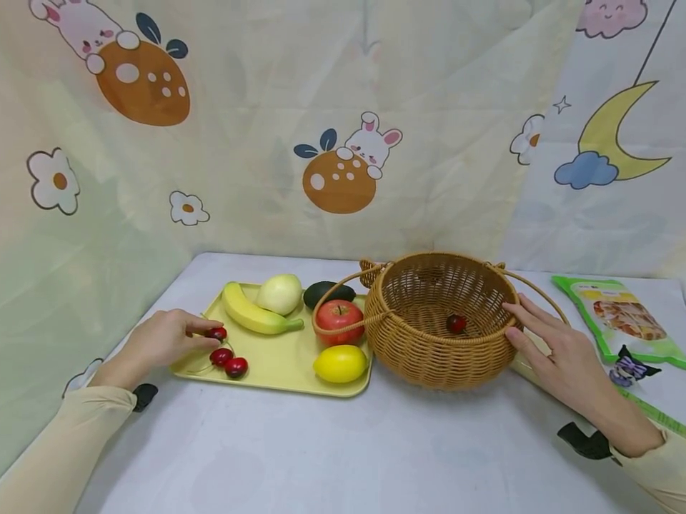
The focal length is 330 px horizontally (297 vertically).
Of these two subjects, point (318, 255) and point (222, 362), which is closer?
point (222, 362)

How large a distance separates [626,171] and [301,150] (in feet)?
1.860

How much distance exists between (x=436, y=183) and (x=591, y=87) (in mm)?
275

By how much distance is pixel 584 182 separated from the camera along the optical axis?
56.4 centimetres

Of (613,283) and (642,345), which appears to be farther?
(613,283)

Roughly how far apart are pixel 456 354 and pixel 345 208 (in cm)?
36.5

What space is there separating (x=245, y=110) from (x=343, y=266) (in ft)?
1.290

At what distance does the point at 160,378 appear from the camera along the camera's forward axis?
0.525m

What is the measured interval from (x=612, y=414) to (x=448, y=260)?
313 mm

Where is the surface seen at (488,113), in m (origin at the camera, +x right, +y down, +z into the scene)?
(0.226, -0.249, 0.499)

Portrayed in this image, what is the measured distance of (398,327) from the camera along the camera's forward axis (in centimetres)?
41.6

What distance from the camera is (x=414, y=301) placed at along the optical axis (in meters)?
0.614

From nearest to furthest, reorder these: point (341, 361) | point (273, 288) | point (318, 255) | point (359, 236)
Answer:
point (341, 361) → point (273, 288) → point (359, 236) → point (318, 255)

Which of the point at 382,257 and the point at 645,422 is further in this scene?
the point at 382,257

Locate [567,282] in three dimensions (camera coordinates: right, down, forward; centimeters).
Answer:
(44.4, 5.6, 62.3)

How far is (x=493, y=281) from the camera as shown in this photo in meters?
0.517

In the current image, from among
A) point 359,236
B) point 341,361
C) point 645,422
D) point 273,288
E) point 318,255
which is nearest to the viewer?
point 645,422

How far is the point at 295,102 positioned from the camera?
20.71 inches

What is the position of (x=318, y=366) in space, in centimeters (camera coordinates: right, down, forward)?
(-3.5, 17.7, 49.0)

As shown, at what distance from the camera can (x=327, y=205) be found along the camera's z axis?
641 millimetres

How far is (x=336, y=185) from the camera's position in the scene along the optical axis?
610 mm

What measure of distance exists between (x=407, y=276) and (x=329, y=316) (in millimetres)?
171

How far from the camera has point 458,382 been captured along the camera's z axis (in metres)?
0.413
